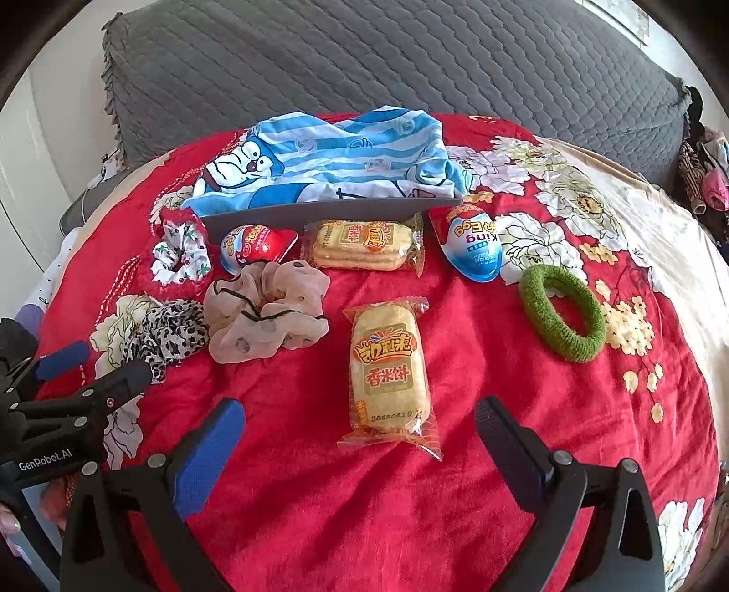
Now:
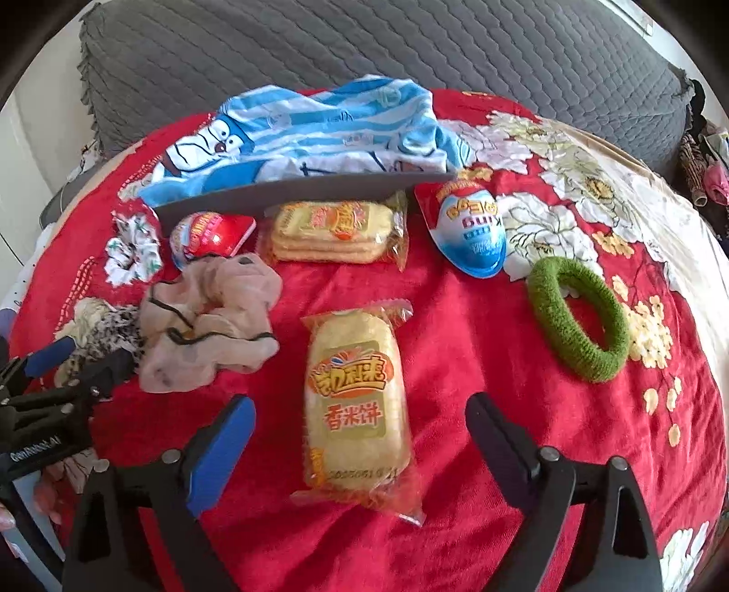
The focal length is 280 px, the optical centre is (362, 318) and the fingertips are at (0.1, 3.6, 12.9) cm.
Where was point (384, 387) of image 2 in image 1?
[410, 354]
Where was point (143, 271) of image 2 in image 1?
[192, 272]
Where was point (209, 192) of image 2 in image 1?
[255, 208]
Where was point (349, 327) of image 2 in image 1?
[383, 314]
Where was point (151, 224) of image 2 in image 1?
[199, 232]
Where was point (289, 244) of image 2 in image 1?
[330, 254]
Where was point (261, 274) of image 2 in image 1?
[315, 274]
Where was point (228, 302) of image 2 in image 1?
[288, 294]
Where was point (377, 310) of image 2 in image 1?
[403, 303]
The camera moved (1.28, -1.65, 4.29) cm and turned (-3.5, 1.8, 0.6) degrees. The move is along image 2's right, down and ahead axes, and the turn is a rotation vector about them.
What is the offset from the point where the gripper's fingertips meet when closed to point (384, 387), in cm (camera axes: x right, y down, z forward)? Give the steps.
Match in image 1: (410, 354)
Lens distortion: small
Corrected for the turn = (410, 354) rotated by (3.5, -1.8, -0.6) degrees = (401, 336)
Shift in y = 336 - 387 = -51 px
Pixels from centre = 336 - 318 = 18 px
Depth = (focal length * move down - pixels from centre * move ahead) / shift = (280 * (-1.65) - 18 * 4.29) / (-51) = (-462 - 77.22) / (-51) = -539.22 / (-51) = 10.6 cm
Right of the camera = (x - centre x) * depth / focal length = (384 - 362) * 10.6 / 280 = 0.8 cm
Down from the camera = (y - centre y) * depth / focal length = (387 - 318) * 10.6 / 280 = 2.6 cm
Offset = (right, down, depth) - fingertips = (0.8, 2.6, 10.6) - (0.1, 3.6, 12.9) = (0.7, -1.0, -2.3) cm
Between the fingers? maybe
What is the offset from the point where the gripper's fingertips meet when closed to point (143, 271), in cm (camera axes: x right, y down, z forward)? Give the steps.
Match in image 1: (192, 272)
Lens distortion: too large to triangulate
Depth by eye ≈ 17.5 cm
Right of the camera ≈ -18.0 cm
Down from the camera ≈ -3.8 cm
Offset = (right, down, depth) - fingertips = (-18.0, -3.8, 17.5) - (0.1, 3.6, 12.9) = (-18.1, -7.4, 4.6) cm
Between the fingers? no
